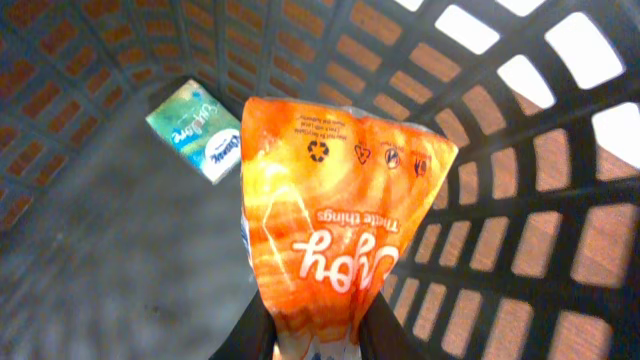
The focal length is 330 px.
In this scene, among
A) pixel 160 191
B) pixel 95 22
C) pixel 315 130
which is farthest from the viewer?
pixel 160 191

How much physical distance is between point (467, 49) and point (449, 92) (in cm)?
2.7

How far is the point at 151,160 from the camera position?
0.884ft

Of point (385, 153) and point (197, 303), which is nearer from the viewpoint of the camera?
point (385, 153)

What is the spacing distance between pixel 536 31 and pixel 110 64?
256mm

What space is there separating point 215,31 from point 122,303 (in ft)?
0.696

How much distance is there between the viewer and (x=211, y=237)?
269mm

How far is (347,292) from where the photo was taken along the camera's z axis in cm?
7.1

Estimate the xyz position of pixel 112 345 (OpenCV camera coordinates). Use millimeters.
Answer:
(-155, 123, 239)

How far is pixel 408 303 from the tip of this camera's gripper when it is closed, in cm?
9.8

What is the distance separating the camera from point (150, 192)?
26.5 cm

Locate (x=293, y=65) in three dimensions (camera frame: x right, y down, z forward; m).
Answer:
(-0.018, -0.074, 0.209)

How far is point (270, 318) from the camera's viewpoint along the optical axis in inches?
2.87

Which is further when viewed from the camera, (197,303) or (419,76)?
(197,303)

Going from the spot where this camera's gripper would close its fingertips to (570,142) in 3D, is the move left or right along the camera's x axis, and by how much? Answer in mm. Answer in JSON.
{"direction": "right", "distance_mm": 99}

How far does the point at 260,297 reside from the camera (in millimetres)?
78

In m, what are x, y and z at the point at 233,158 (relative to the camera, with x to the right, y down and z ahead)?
(-0.070, -0.018, 0.259)

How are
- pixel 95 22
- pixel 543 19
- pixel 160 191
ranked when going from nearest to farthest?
pixel 543 19, pixel 95 22, pixel 160 191

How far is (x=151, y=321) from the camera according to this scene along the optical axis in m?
0.248

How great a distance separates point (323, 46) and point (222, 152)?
0.394 feet

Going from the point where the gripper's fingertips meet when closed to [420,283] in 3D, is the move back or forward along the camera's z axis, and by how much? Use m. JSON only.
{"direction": "forward", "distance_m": 0.078}

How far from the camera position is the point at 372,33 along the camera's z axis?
15.9cm

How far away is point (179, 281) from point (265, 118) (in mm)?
232

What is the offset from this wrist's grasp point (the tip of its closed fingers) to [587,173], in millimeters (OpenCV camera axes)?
(98, -36, 22)

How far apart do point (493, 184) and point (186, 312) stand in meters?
0.236

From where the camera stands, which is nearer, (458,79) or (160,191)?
(458,79)

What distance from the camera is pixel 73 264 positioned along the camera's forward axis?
0.244 meters
